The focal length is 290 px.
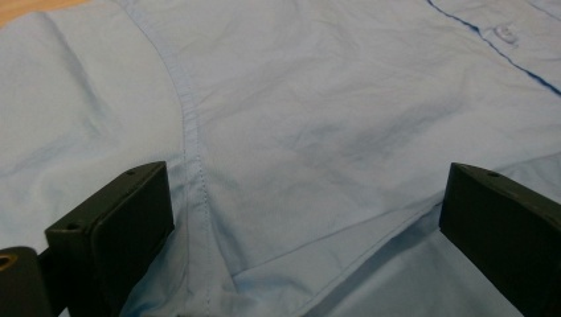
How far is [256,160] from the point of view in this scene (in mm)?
102

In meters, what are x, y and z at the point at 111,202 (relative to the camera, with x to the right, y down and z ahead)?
(-0.039, 0.010, 0.065)

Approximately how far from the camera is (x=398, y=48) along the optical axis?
0.148 meters

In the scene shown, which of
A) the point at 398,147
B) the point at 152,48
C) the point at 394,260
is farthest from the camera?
the point at 152,48

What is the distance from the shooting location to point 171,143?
117 mm

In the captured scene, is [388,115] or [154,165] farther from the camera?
[388,115]

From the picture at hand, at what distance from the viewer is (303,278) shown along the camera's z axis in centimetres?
8.2

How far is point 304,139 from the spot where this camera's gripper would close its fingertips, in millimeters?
16

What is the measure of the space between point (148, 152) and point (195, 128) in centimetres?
2.0

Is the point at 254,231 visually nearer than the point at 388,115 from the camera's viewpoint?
Yes

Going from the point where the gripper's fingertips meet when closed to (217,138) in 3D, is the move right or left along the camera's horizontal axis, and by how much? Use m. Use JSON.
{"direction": "left", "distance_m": 0.034}

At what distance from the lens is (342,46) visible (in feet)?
0.482

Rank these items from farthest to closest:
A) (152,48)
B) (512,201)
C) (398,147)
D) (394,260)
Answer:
(152,48) → (398,147) → (394,260) → (512,201)

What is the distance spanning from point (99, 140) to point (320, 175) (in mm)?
91

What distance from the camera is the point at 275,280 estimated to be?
8.2cm

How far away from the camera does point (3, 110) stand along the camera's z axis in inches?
4.86

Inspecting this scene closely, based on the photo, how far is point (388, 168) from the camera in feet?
0.372

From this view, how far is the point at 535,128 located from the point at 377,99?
2.73 inches

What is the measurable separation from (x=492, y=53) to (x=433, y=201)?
100 mm

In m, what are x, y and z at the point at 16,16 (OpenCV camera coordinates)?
(-0.145, -0.078, 0.157)

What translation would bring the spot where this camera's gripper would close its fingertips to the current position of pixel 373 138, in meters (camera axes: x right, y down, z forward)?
(0.029, -0.016, 0.006)

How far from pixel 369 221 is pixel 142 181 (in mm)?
74

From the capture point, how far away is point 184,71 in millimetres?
138

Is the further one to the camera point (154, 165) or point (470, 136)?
point (470, 136)

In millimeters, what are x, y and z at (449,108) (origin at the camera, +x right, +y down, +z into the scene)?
(76, -22, 129)

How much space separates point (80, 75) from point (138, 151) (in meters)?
0.058

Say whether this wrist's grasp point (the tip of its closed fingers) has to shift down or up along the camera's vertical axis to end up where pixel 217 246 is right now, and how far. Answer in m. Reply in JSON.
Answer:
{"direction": "down", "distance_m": 0.019}
